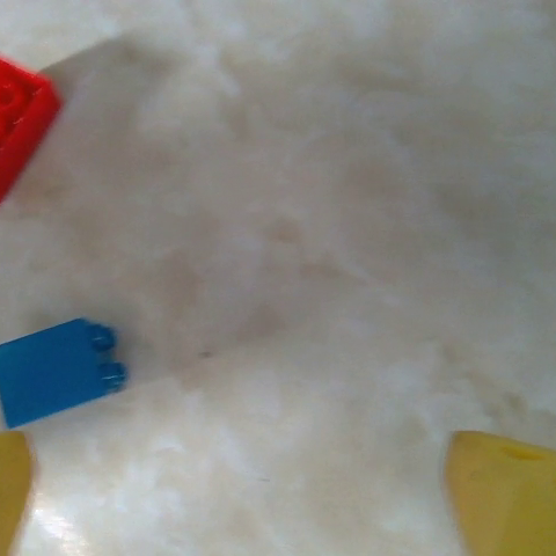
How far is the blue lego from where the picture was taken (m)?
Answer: 0.172 m
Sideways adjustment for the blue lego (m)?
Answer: 0.068 m to the left
